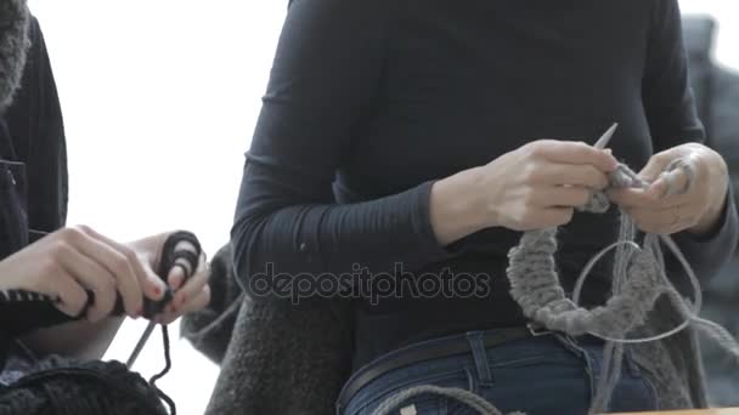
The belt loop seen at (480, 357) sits 1.6 metres from the camera.
